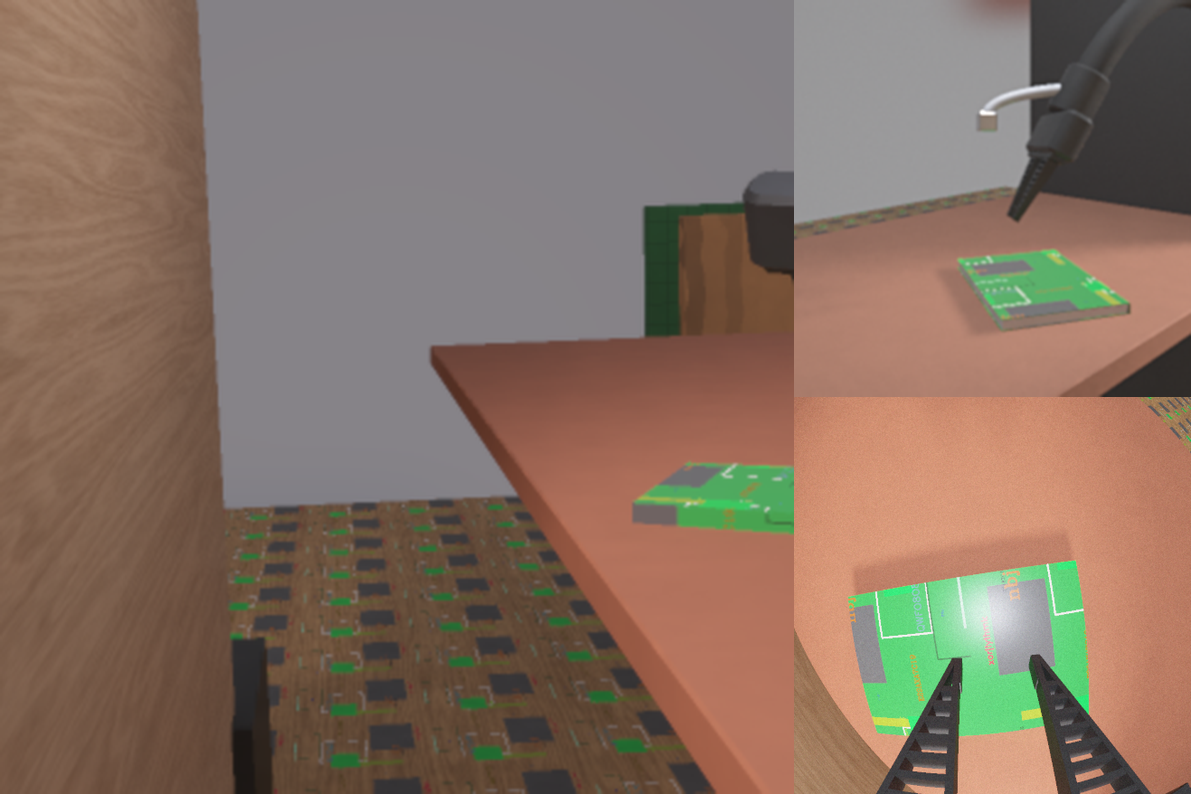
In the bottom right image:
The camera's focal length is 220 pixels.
### From the wrist camera view, how far is the book from the fingertips?
[A] 7.5 centimeters [B] 13.0 centimeters
[A]

